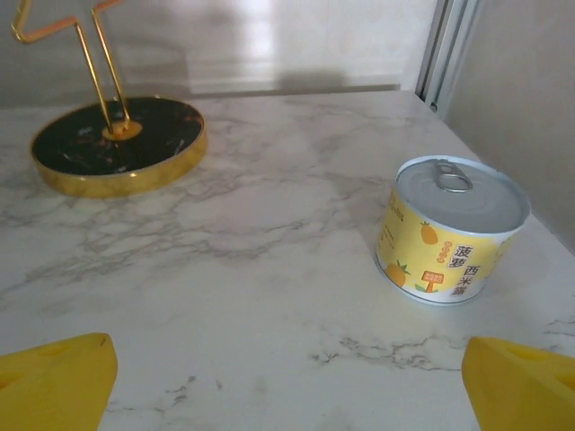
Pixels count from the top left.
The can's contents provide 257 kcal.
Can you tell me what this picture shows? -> A short yellow-labelled can and a gold stand with a round dark base sit on a pale veined surface, with yellow gripper fingers at the bottom corners.
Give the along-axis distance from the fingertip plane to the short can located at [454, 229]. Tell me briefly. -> 9.5 cm from the fingertips.
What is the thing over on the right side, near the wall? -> A short can with a pull tab
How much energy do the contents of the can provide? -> 257 kcal
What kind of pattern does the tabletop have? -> Grey marble-like veins
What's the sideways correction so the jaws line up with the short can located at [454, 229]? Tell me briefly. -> About 8.5 cm right.
